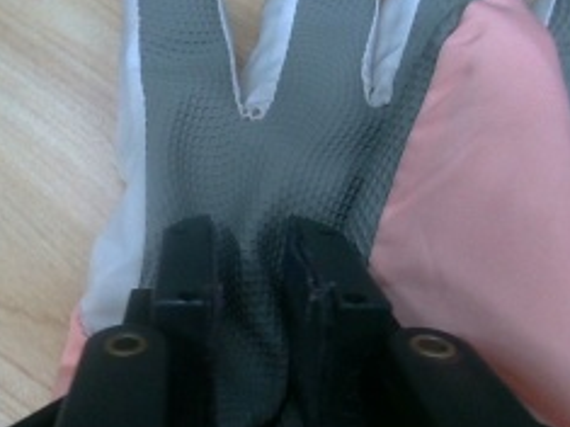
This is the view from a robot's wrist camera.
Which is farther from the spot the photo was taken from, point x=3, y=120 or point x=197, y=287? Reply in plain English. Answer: Of point x=3, y=120 and point x=197, y=287, the more remote from the camera is point x=3, y=120.
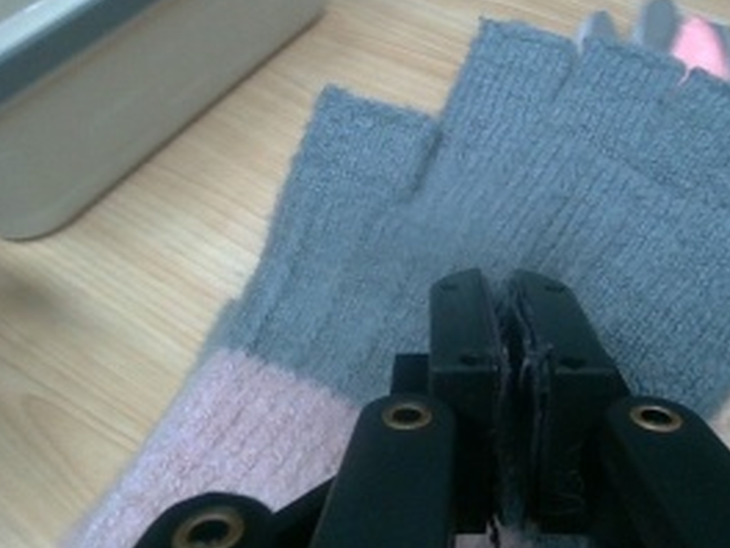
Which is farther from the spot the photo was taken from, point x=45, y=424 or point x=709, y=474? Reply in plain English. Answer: Of point x=45, y=424 and point x=709, y=474, the more remote from the camera is point x=45, y=424.
